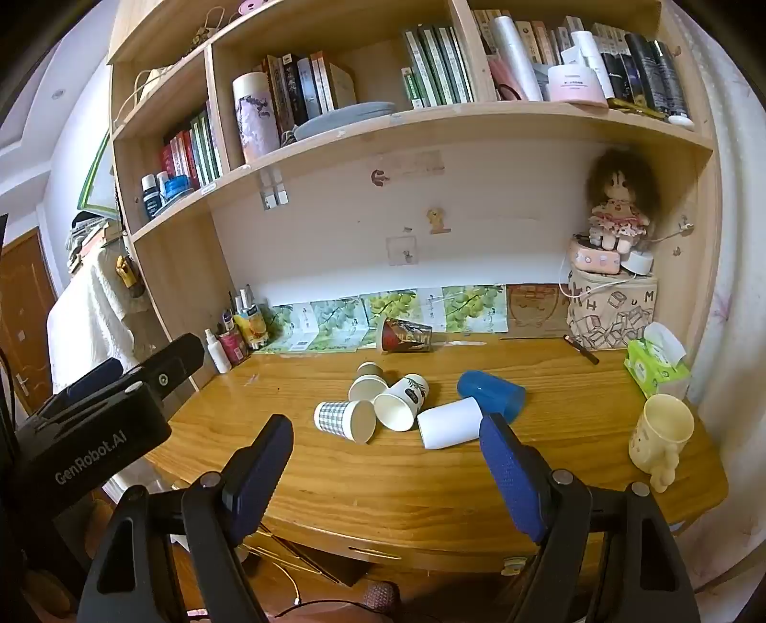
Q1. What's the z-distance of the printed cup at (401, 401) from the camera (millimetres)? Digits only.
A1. 435

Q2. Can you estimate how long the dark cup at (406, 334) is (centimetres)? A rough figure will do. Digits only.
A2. 11

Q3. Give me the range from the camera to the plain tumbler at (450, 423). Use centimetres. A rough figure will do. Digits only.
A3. 39

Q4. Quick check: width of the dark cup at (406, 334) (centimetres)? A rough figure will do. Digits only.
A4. 7

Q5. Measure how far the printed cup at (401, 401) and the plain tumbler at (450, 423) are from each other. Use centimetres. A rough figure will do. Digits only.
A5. 8

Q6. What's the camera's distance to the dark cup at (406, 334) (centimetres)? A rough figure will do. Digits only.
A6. 62

